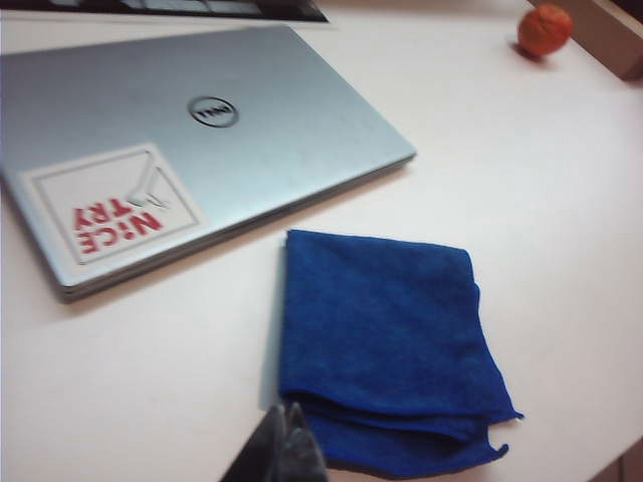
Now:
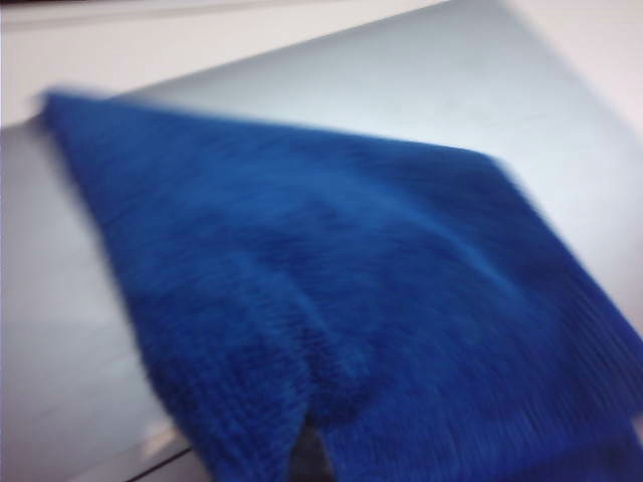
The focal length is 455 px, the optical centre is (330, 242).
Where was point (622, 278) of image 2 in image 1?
[332, 127]
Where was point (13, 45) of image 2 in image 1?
[23, 28]
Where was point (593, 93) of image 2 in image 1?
[329, 68]
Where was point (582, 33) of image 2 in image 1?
[335, 51]
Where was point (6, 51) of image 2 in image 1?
[19, 30]
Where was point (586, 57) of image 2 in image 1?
[335, 61]
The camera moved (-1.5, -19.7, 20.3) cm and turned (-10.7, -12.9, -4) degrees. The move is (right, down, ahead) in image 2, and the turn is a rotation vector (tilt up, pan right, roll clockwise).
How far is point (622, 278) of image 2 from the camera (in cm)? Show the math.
Same point in image 1: (332, 127)
Lens distortion: small
Corrected for the turn = (332, 127) rotated by (10.7, 12.9, 4) degrees = (453, 30)
Parallax in y = 30 - 278 = -248 px
Pixels from centre = 30 - 242 = -212 px
Depth = (focal length * move down - pixels from centre * move ahead) / parallax = (455 * (-19.7) - (-212) * 20.3) / (-248) = (-8963.5 - (-4303.6)) / (-248) = -4659.9 / (-248) = 18.8 cm
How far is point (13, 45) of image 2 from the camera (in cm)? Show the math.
Same point in image 1: (23, 28)
Lens distortion: small
Corrected for the turn = (23, 28) rotated by (10.7, 12.9, 4) degrees = (148, -71)
Parallax in x = 148 - 13 = 135 px
Pixels from centre = 148 - 330 = -182 px
Depth = (focal length * move right - pixels from centre * move ahead) / parallax = (455 * (-1.5) - (-182) * 20.3) / 135 = (-682.5 - (-3694.6)) / 135 = 3012.1 / 135 = 22.3 cm
